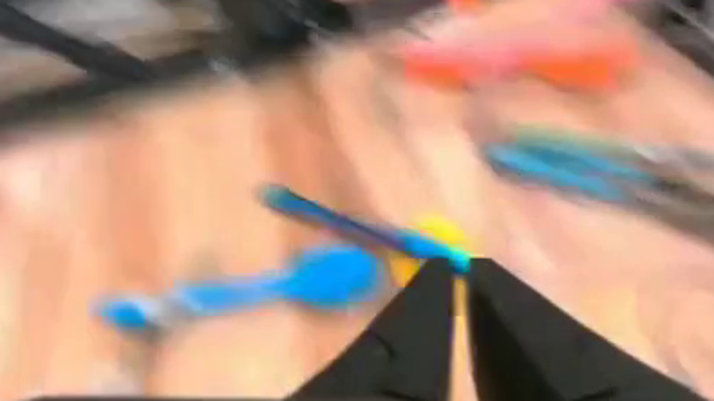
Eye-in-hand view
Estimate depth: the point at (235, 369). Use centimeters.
It's 39.3 cm away.
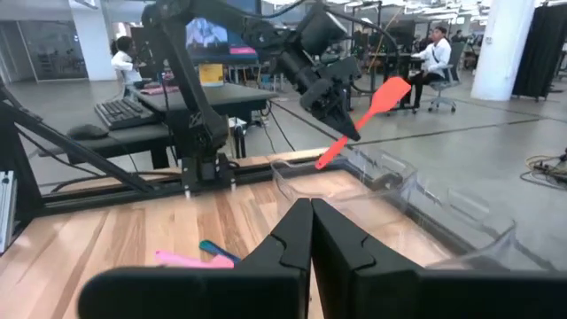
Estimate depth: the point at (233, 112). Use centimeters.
It's 104.2 cm away.
